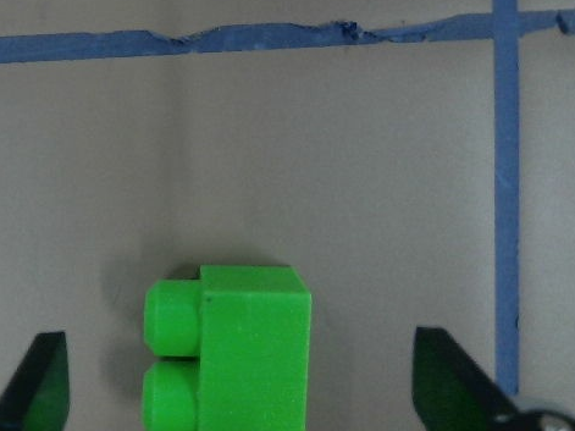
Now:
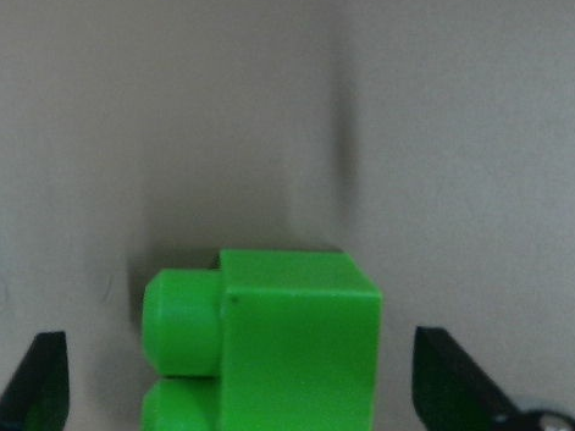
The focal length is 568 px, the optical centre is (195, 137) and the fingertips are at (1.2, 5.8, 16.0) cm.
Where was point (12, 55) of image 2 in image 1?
[49, 125]
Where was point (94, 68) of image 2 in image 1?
[109, 134]
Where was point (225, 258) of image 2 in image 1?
[203, 271]
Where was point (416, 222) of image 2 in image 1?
[343, 244]
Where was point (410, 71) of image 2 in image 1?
[337, 135]
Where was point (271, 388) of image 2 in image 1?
[234, 365]
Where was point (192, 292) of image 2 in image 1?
[179, 295]
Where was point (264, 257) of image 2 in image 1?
[231, 270]
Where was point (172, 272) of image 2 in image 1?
[165, 282]
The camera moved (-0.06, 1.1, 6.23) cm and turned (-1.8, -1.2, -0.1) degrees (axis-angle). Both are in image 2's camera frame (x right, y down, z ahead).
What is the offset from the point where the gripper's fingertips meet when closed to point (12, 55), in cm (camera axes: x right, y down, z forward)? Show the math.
In image 1: (49, 125)
Lens distortion: small
With the camera's turn undone = (49, 125) rotated by (1.8, 1.2, 0.1) degrees = (61, 107)
Shift in y = 107 - 55 = 52 px
Pixels from centre = 107 - 137 = -30 px
Depth = (focal length * move down - pixels from centre * move ahead) / shift = (568 * 1.1 - (-30) * 6.23) / 52 = (624.8 - (-186.9)) / 52 = 811.7 / 52 = 15.6 cm
Right of the camera = (x - centre x) * depth / focal length = (12 - 195) * 15.6 / 568 = -5.0 cm
Down from the camera = (y - centre y) * depth / focal length = (55 - 137) * 15.6 / 568 = -2.3 cm
Offset = (right, down, depth) - fingertips = (-5.0, -2.3, 15.6) - (1.2, 5.8, 16.0) = (-6.2, -8.1, -0.4) cm
Would closing now pinch that exact spot? no
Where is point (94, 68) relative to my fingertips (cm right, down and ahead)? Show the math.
In image 1: (109, 134)
Lens distortion: small
With the camera's turn undone = (109, 134) rotated by (1.8, 1.2, 0.1) degrees = (121, 116)
Shift in y = 116 - 68 = 48 px
Pixels from centre = 116 - 137 = -21 px
Depth = (focal length * move down - pixels from centre * move ahead) / shift = (568 * 1.1 - (-21) * 6.23) / 48 = (624.8 - (-130.83)) / 48 = 755.63 / 48 = 15.7 cm
Right of the camera = (x - centre x) * depth / focal length = (94 - 195) * 15.7 / 568 = -2.8 cm
Down from the camera = (y - centre y) * depth / focal length = (68 - 137) * 15.7 / 568 = -1.9 cm
Offset = (right, down, depth) - fingertips = (-2.8, -1.9, 15.7) - (1.2, 5.8, 16.0) = (-4.0, -7.7, -0.3) cm
Would closing now pinch that exact spot? no
